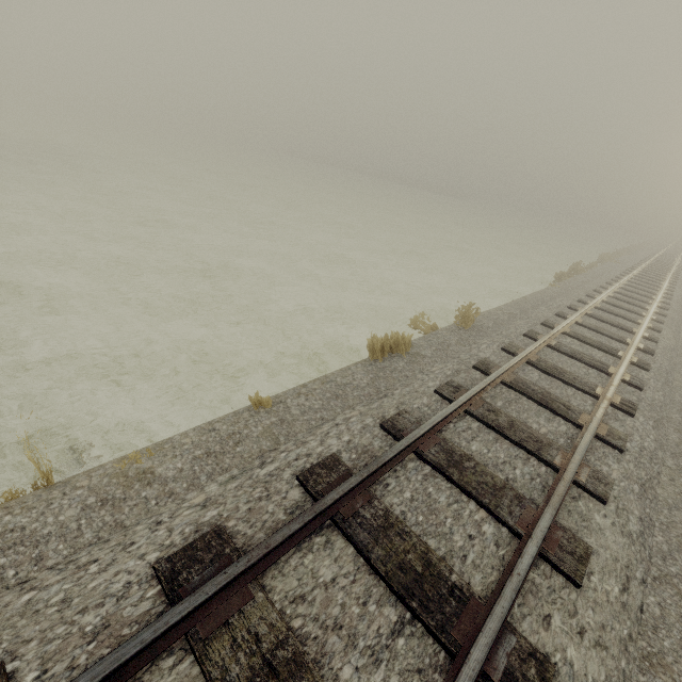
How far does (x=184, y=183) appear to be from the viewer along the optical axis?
22.0m

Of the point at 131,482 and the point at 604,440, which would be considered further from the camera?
the point at 604,440

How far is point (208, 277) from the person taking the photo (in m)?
10.9

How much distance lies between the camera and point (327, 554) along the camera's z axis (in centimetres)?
302

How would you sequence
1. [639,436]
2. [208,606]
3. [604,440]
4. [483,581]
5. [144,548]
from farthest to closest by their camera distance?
1. [639,436]
2. [604,440]
3. [483,581]
4. [144,548]
5. [208,606]

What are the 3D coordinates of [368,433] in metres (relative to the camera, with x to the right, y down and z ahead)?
(0.35, 1.20, 4.42)

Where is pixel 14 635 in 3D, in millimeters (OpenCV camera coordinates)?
(-2112, 1905, 2205)

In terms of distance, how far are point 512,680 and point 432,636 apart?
0.58 m

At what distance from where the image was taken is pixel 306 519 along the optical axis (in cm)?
301

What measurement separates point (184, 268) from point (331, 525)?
1023cm

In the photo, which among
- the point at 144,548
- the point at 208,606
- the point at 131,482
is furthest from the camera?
the point at 131,482

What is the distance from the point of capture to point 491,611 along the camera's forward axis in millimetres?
2674

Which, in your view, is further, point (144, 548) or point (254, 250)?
point (254, 250)

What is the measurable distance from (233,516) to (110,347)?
548 centimetres

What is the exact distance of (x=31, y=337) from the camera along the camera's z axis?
262 inches

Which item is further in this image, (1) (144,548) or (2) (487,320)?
(2) (487,320)

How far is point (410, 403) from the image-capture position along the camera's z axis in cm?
514

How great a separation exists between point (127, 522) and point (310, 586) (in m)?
1.74

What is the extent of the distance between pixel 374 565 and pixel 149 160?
33.0 meters

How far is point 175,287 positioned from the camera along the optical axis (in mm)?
9828

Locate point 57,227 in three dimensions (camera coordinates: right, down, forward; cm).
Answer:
(-965, -386, 1159)

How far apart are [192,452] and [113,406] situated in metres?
2.77
